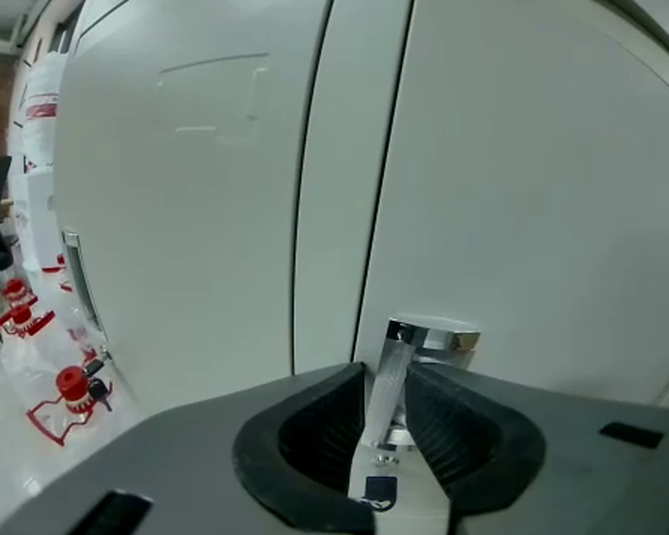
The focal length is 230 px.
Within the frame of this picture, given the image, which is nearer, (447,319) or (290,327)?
(447,319)

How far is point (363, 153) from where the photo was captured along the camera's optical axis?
0.282 feet

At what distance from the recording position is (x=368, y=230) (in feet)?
0.312

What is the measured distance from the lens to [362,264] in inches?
3.92

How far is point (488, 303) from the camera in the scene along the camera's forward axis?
0.290 feet

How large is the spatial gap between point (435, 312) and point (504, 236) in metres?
0.047

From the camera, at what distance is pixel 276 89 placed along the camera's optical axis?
0.293 feet

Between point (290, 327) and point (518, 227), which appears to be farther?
point (290, 327)

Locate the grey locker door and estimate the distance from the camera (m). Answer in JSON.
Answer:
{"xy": [546, 204], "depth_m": 0.068}

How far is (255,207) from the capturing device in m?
0.108

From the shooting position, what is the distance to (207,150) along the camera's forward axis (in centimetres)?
10.9

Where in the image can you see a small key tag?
[380, 486]

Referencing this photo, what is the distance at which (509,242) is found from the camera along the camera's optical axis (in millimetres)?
79

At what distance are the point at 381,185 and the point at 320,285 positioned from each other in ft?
0.177

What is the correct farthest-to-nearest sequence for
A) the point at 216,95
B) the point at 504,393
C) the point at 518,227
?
the point at 216,95 → the point at 518,227 → the point at 504,393

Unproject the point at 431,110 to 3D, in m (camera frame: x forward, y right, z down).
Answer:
(0.070, 0.035, -0.061)

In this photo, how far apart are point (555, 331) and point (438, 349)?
0.066 m

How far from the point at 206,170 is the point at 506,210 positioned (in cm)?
14.8

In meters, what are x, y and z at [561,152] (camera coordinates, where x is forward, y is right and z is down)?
(0.058, 0.093, -0.049)
